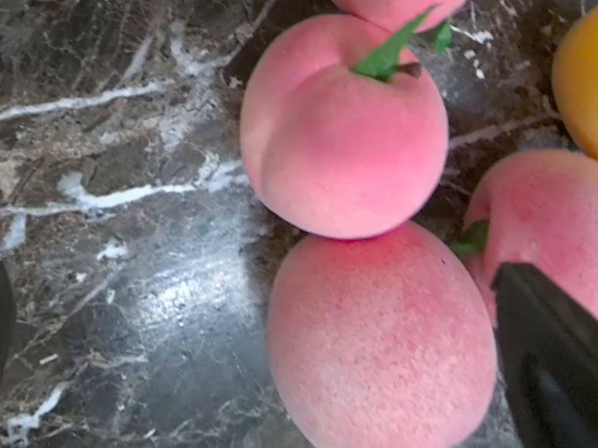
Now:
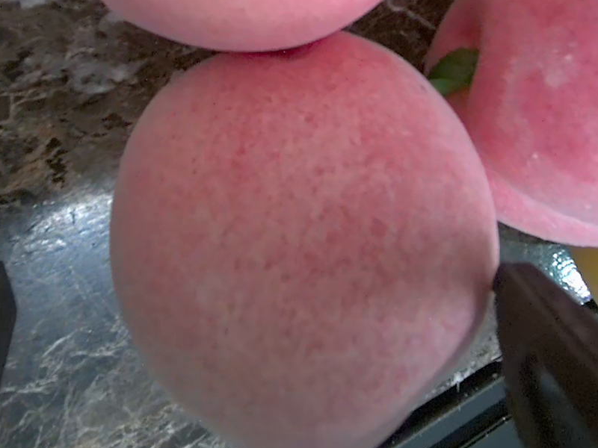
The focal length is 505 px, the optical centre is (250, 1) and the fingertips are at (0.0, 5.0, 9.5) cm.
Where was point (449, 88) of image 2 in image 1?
[471, 251]
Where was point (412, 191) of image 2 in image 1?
[431, 326]
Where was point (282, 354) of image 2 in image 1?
[364, 409]
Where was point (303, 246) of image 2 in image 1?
[373, 353]
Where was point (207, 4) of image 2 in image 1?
[320, 224]
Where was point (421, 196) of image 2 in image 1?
[436, 329]
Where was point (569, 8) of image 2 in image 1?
[534, 212]
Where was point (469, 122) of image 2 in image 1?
[482, 276]
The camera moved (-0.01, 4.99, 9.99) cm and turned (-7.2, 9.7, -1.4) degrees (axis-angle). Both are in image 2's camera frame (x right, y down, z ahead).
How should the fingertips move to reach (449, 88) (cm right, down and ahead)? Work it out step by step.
Match in image 1: (471, 251)
Lens distortion: small
Corrected for the turn = (471, 251) rotated by (7.2, -9.7, 1.4) degrees = (362, 169)
Shift in x = 362 - 449 = -87 px
Pixels from centre = 362 - 250 = 112 px
Depth = (focal length * move right - pixels from centre * move ahead) / shift = (505 * (-0.01) - 112 * 9.99) / (-87) = (-5.05 - 1118.88) / (-87) = -1123.93 / (-87) = 12.9 cm
Right of the camera = (x - centre x) * depth / focal length = (449 - 250) * 12.9 / 505 = 5.1 cm
Down from the camera = (y - centre y) * depth / focal length = (88 - 1) * 12.9 / 505 = 2.2 cm
Offset = (right, down, depth) - fingertips = (5.1, 2.2, 12.9) - (0.0, 5.0, 9.5) = (5.1, -2.8, 3.4) cm
Between the fingers? no
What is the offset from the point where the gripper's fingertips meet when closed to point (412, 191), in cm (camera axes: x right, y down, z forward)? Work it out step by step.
Match in image 1: (431, 326)
Lens distortion: small
Corrected for the turn = (431, 326) rotated by (7.2, -9.7, 1.4) degrees = (324, 234)
Shift in x = 324 - 412 = -88 px
Pixels from centre = 324 - 250 = 74 px
Depth = (focal length * move right - pixels from centre * move ahead) / shift = (505 * (-0.01) - 74 * 9.99) / (-88) = (-5.05 - 739.26) / (-88) = -744.31 / (-88) = 8.5 cm
Right of the camera ~ 2.7 cm
Down from the camera ~ 3.0 cm
Offset = (right, down, depth) - fingertips = (2.7, 3.0, 8.5) - (0.0, 5.0, 9.5) = (2.7, -2.0, -1.0) cm
Between the fingers? no
